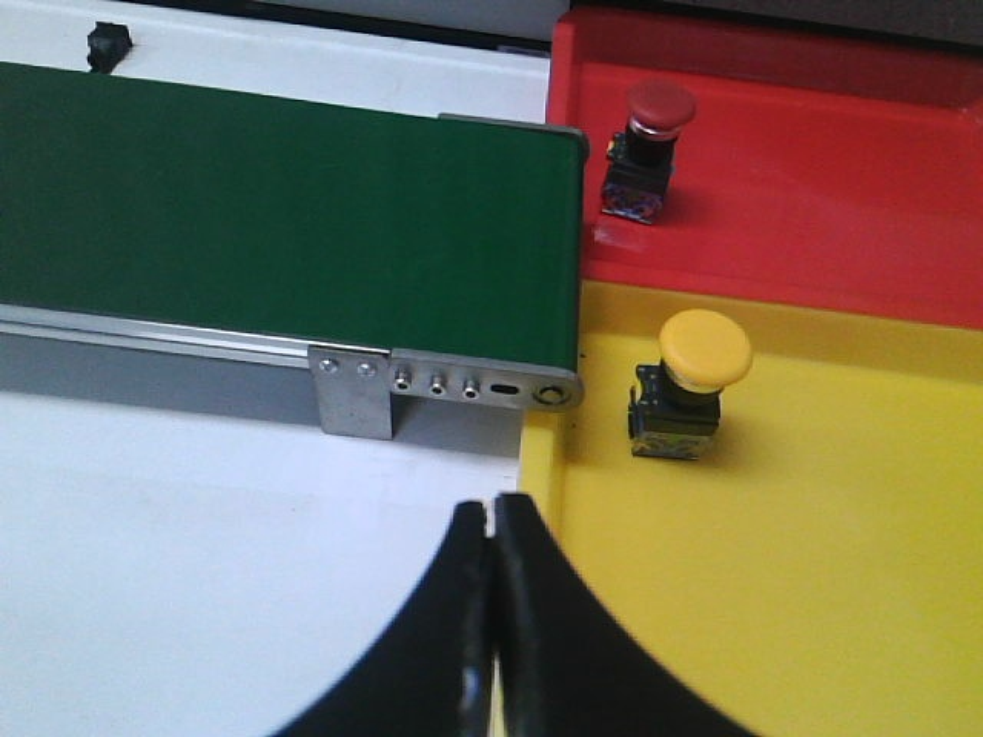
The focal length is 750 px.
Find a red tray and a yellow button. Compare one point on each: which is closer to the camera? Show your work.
Red tray: pixel (827, 188), depth ≈ 48.6 cm
Yellow button: pixel (704, 346), depth ≈ 31.0 cm
Depths: 31.0 < 48.6
Answer: yellow button
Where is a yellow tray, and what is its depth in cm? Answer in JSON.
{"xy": [796, 568], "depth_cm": 33.5}
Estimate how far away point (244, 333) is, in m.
0.31
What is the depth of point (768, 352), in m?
0.40
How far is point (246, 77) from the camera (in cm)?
51.8
